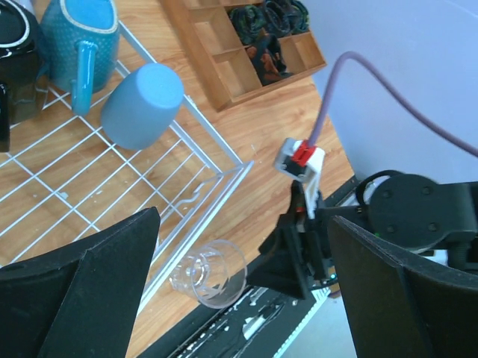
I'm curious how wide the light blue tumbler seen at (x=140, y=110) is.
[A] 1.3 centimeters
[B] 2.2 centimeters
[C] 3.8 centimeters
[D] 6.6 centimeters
D
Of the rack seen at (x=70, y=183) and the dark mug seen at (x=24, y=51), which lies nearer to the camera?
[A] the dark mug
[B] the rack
A
